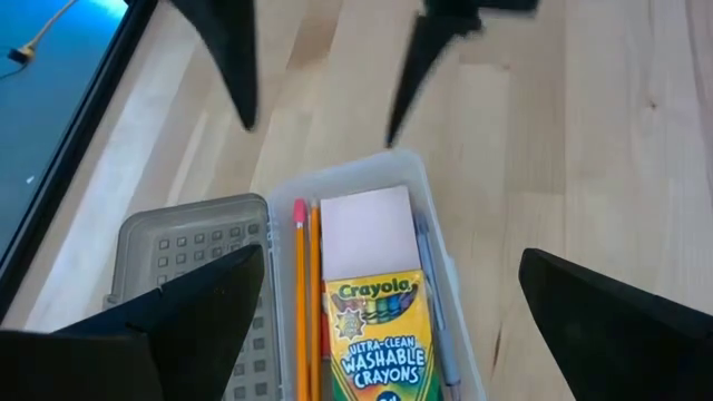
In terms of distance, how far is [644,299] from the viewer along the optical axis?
7.3 centimetres

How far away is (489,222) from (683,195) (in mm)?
141

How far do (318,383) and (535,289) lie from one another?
0.210 metres

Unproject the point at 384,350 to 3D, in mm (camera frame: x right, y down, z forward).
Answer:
(17, 97, 239)

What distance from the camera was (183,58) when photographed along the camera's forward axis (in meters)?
0.456

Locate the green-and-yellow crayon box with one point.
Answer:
(379,333)

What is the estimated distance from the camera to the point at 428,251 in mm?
283

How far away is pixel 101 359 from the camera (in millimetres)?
49

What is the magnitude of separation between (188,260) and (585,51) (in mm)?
415

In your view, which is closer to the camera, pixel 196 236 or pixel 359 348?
pixel 359 348

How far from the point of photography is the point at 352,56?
0.392 metres

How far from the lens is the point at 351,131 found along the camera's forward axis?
0.356 metres

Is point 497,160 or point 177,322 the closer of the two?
point 177,322

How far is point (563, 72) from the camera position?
1.074 feet

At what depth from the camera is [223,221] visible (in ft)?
1.148

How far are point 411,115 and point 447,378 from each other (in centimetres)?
22.9

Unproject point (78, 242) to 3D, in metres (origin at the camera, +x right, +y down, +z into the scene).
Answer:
(-0.302, 0.041, 0.384)

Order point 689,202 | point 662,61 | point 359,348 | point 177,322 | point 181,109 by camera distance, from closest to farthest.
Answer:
1. point 177,322
2. point 359,348
3. point 689,202
4. point 662,61
5. point 181,109

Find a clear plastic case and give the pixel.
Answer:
[439, 241]
